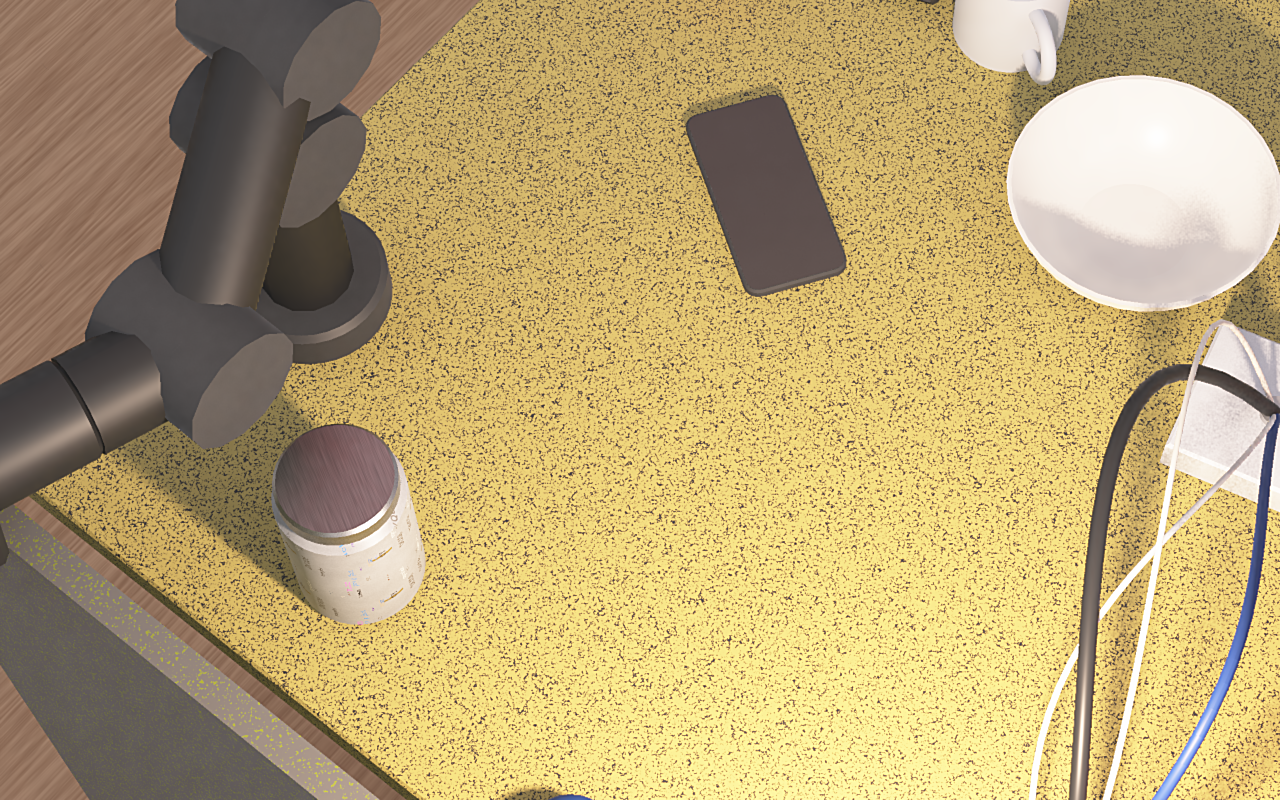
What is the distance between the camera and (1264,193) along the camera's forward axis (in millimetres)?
1682

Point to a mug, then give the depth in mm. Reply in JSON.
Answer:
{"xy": [1012, 34], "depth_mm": 1744}

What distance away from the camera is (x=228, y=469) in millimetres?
1661

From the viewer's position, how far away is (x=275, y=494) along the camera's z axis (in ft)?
4.952

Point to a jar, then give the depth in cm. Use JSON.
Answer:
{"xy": [348, 523], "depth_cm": 149.9}

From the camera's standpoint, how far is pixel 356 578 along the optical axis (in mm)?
1542

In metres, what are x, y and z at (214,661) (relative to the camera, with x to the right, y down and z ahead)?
(-0.410, 0.252, 2.529)

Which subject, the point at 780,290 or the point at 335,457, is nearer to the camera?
the point at 335,457

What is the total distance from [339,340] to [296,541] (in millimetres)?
198

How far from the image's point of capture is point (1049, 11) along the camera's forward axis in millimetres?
1730

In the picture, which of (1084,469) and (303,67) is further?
(1084,469)

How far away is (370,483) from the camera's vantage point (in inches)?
59.45

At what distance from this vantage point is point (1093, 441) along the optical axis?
5.419 feet

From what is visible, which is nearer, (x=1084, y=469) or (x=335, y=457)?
(x=335, y=457)

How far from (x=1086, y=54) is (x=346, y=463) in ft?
2.002

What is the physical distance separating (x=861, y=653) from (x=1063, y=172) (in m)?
0.363

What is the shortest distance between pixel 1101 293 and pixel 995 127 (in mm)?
151

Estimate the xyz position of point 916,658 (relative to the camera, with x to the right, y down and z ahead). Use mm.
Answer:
(167, 157, 1588)

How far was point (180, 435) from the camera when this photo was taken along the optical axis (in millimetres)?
1673
